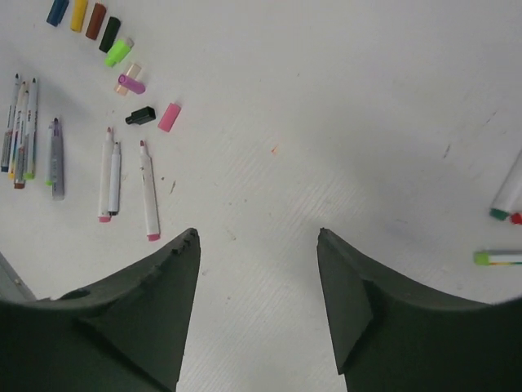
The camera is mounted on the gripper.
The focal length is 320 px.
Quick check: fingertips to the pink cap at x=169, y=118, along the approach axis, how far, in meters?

0.204 meters

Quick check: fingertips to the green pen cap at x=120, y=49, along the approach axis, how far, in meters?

0.285 meters

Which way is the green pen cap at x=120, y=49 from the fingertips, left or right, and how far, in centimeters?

left by 16.5 centimeters

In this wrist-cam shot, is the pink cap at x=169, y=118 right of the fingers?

no

